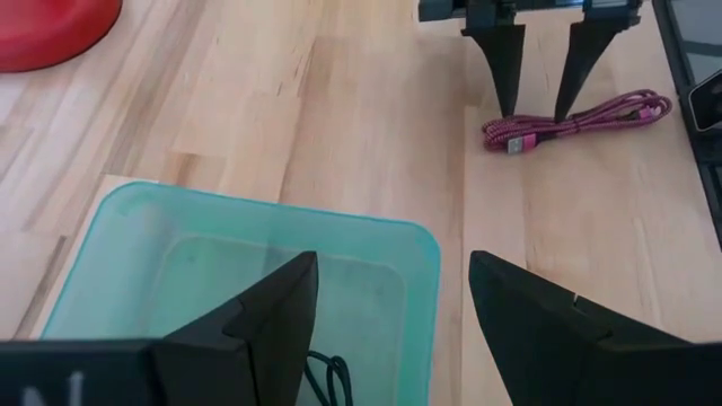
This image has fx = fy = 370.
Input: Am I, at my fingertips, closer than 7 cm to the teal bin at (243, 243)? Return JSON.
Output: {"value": false}
